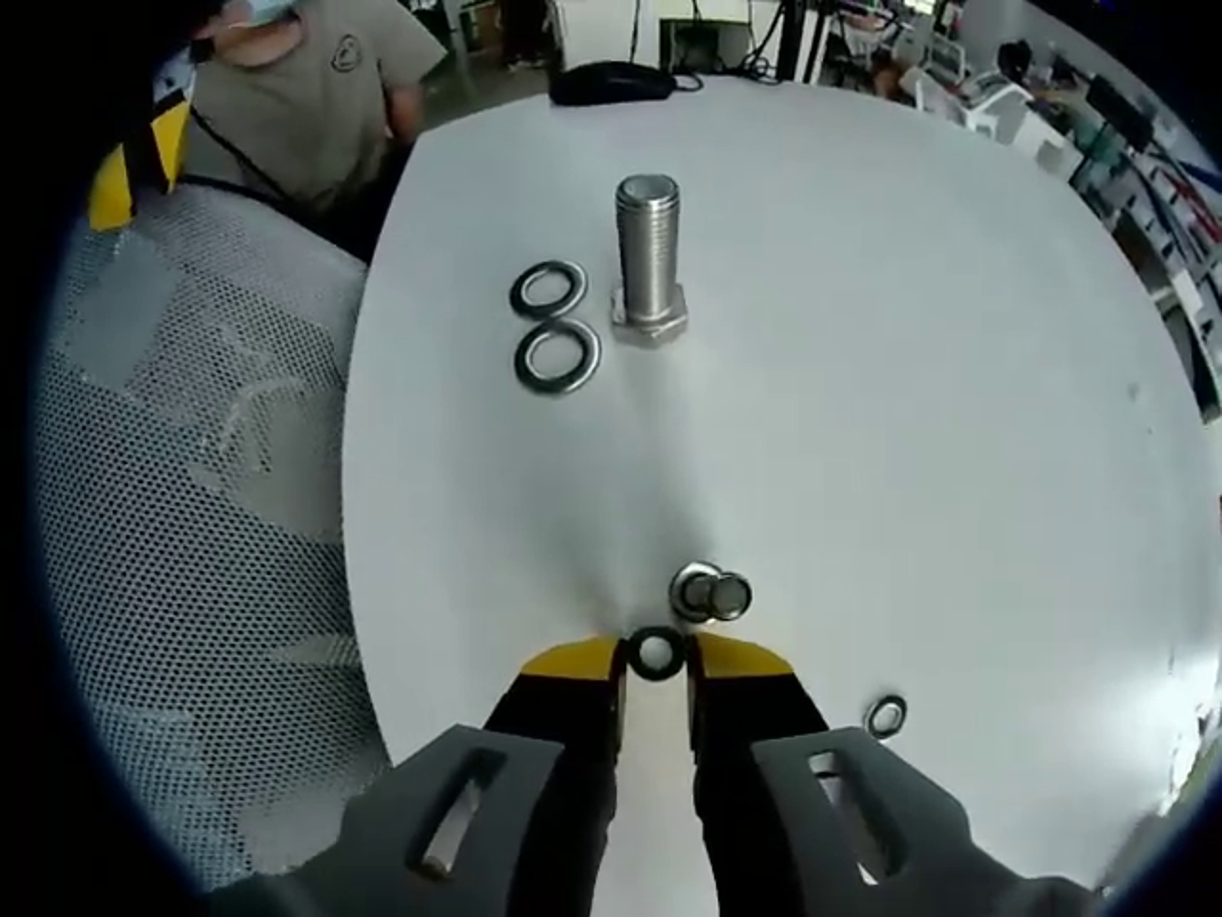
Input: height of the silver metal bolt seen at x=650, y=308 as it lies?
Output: 6.8 cm.
